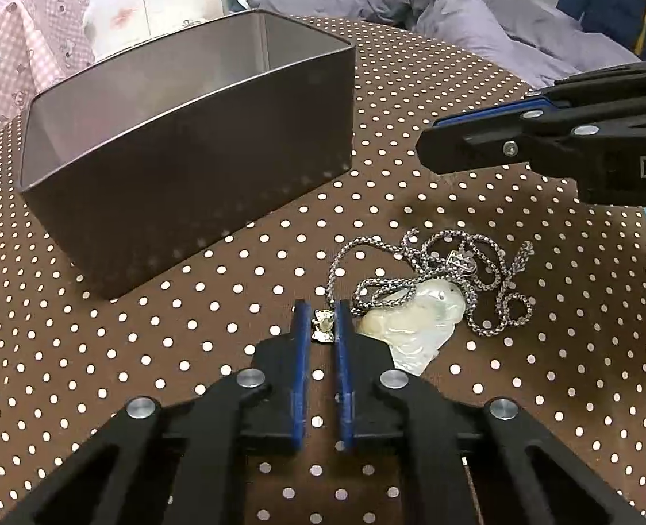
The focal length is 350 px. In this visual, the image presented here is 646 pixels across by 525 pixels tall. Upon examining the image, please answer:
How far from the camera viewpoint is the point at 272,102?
0.12 metres

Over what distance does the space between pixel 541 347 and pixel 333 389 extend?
83 millimetres

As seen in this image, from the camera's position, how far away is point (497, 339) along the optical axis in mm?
123

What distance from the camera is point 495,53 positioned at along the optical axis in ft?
1.98

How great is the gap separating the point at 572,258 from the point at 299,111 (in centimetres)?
14.4

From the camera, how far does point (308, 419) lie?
0.359 feet

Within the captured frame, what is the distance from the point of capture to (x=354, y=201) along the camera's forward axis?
0.543 ft

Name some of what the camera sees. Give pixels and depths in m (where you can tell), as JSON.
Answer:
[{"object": "grey tin", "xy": [204, 154], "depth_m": 0.117}, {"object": "tiny charm", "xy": [321, 324], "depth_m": 0.128}, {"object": "polka-dot bench", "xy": [32, 327], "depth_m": 0.123}, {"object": "tabletop", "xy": [32, 356], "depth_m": 0.115}, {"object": "silver chain", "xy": [441, 270]}]

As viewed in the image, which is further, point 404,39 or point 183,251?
point 404,39

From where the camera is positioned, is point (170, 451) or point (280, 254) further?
point (280, 254)

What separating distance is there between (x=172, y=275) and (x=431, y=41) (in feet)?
1.06

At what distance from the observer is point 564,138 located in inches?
3.05

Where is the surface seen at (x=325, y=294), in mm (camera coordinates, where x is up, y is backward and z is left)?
(-12, -137, -1)

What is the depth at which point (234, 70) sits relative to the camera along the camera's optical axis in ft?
0.61

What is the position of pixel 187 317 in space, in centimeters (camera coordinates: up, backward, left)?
(-2.2, -13.1, 5.3)

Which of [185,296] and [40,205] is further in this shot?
[185,296]

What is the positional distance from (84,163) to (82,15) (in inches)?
55.66

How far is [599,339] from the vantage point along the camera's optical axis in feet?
0.39
